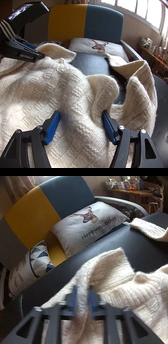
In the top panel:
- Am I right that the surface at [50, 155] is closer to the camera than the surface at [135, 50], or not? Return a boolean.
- True
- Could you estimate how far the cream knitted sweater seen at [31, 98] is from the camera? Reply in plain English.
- I'd say 12.3 centimeters.
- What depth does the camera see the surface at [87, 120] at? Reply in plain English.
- Somewhere near 9.3 centimeters.
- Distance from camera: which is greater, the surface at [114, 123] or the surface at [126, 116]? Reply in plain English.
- Farther: the surface at [126, 116]
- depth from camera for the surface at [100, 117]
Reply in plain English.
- The camera is 10.5 centimeters from the surface at [100, 117].
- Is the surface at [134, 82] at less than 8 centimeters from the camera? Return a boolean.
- False
